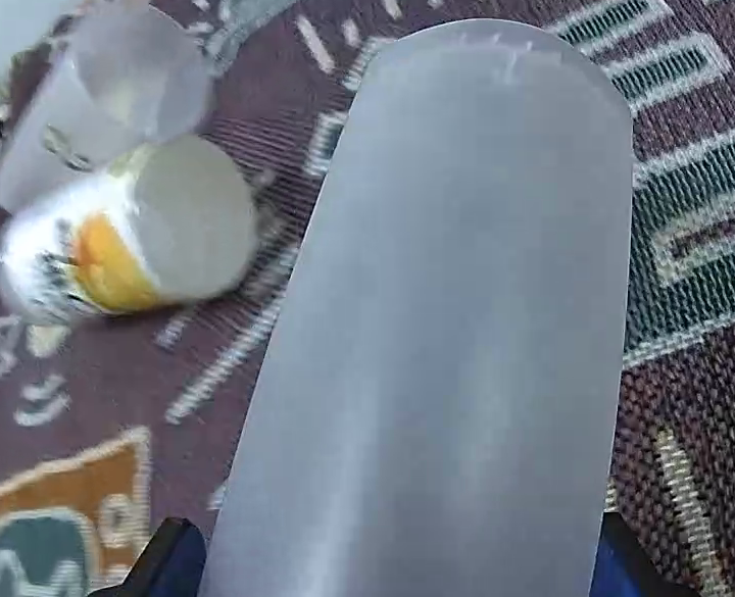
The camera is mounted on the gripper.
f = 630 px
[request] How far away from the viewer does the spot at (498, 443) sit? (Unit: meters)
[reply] 0.095 meters
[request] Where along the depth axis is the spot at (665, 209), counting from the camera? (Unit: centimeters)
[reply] 16.0 centimeters
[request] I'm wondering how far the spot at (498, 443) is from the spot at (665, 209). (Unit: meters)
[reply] 0.102 meters
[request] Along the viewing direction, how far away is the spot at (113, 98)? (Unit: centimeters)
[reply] 27.1 centimeters
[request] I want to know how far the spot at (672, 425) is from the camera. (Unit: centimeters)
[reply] 13.7 centimeters
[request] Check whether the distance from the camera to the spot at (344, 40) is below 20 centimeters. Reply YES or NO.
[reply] NO
